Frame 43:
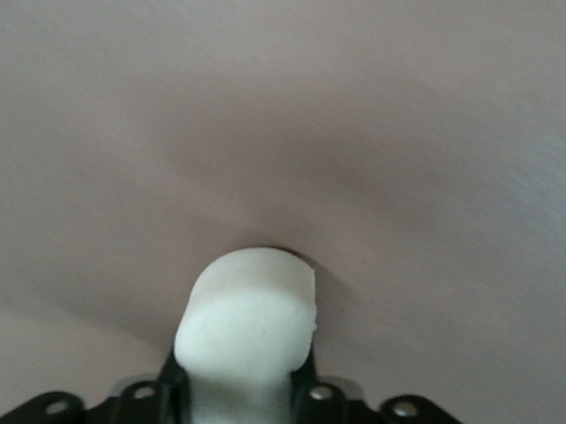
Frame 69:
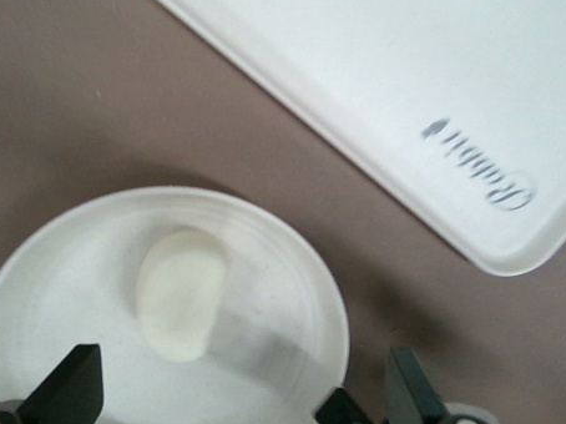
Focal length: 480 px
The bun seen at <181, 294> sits 0.261 meters from the camera.
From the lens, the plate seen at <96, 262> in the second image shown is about 0.252 meters away.
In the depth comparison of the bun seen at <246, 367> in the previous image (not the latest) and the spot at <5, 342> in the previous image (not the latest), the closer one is the bun seen at <246, 367> in the previous image (not the latest).
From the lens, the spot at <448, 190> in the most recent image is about 0.278 meters away.
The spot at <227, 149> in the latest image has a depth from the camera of 0.252 meters.
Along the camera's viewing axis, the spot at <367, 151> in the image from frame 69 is 0.262 meters out.
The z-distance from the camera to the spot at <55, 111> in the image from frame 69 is 0.232 meters.
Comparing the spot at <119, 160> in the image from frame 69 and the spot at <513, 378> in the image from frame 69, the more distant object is the spot at <513, 378> in the image from frame 69.
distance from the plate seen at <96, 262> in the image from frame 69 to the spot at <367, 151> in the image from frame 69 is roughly 0.155 meters
